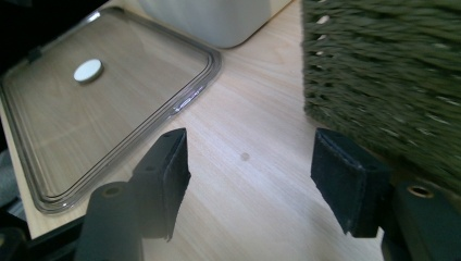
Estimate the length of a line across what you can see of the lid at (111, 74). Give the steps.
True span ≈ 20.6 cm
Edges: (19, 157), (164, 28)
Span in the image = √((164 - 19)² + (157 - 28)²) = 194 px
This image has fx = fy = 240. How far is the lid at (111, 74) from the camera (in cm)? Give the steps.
Distance = focal length × true span / span in the image = 240 × 20.6 / 194 = 25.5 cm
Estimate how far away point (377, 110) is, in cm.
11.7
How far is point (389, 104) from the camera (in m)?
0.11
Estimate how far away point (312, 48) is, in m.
0.12
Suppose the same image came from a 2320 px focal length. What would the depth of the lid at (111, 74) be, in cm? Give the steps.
Distance = focal length × true span / span in the image = 2320 × 20.6 / 194 = 246.4 cm
